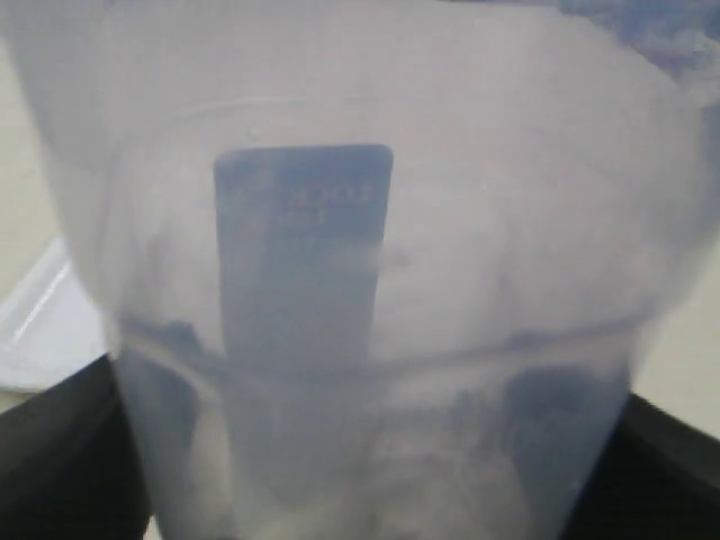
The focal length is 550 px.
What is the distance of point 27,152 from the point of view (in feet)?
1.227

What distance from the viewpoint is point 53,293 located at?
26.1 centimetres

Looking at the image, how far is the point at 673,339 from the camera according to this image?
246 mm

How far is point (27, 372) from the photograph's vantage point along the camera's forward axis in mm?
222

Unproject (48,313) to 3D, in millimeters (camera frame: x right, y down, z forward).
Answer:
(-138, 31, 250)

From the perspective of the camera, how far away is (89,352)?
0.233m

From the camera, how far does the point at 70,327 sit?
0.244 metres

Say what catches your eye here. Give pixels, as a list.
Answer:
- container (372,282)

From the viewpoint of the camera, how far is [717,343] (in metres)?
0.243

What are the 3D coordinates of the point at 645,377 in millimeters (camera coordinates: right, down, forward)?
(116, 54, 226)

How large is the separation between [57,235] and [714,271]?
0.344 metres

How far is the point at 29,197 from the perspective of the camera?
0.330 m
